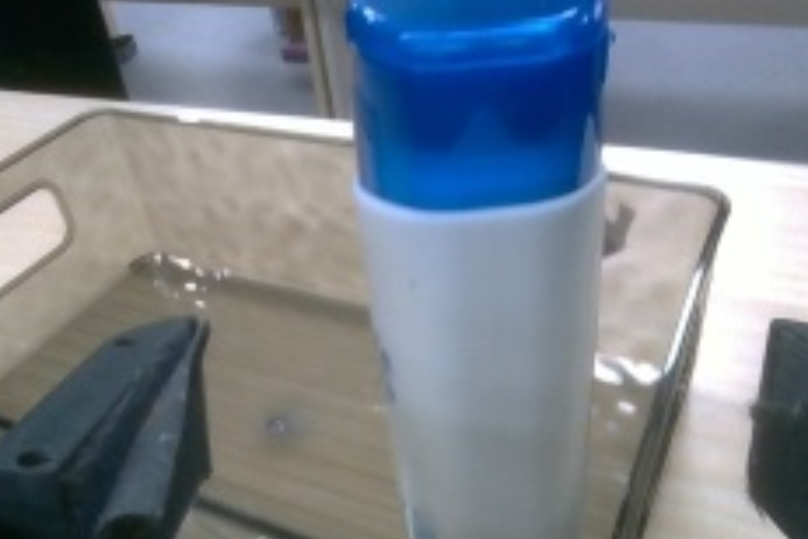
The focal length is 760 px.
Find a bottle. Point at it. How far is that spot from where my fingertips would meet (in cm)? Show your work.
Where the fingertips would meet: pixel (468, 352), depth ≈ 11.2 cm
Bottle: pixel (477, 29), depth ≈ 8.6 cm
Ahead = object depth − fingertip depth = 8.6 − 11.2 = -2.6 cm
Right of the fingertips ≈ -0.1 cm
Down from the fingertips ≈ -3.8 cm
Total distance = √(ahead² + right² + down²) = √((-2.6)² + (-0.1)² + (-3.8)²) = 4.6 cm
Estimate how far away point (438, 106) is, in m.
0.088
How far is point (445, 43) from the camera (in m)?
0.086
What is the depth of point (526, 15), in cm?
8.7
